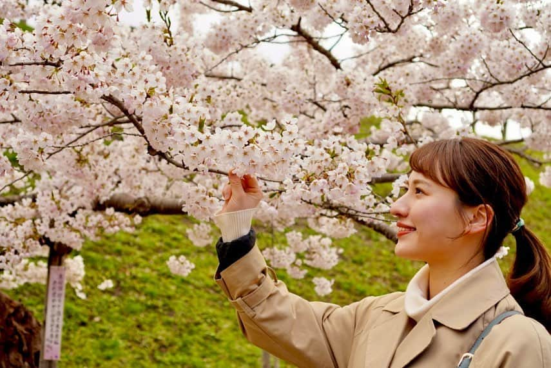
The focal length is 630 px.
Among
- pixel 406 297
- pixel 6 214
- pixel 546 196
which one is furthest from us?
pixel 546 196

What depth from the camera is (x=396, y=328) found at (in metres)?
1.69

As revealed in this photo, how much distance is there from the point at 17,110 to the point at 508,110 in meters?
4.61

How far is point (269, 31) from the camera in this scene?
459cm

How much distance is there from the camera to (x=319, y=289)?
6133 mm

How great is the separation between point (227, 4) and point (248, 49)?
1.83m

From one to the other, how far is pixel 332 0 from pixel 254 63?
1.72 metres

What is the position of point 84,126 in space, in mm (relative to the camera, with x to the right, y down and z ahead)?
(-900, -270, 2986)

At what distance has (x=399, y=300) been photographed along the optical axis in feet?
5.91

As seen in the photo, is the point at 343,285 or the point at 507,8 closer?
the point at 507,8

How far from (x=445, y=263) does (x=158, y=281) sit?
6351 mm

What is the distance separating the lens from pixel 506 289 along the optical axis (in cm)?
157

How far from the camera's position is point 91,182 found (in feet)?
13.5

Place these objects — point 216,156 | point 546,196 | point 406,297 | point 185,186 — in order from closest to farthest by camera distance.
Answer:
point 406,297
point 216,156
point 185,186
point 546,196

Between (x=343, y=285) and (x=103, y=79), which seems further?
(x=343, y=285)

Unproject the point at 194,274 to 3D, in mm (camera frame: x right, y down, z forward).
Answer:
(-1037, 1160, 8109)

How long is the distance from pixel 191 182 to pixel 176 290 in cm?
313

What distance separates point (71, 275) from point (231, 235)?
481cm

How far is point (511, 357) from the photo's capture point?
132 centimetres

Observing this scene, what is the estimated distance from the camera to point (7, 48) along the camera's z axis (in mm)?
2238

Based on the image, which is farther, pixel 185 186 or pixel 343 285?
pixel 343 285

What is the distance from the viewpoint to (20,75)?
8.63 feet

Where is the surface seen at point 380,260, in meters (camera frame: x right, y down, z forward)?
(1.56, 1.13, 9.43)
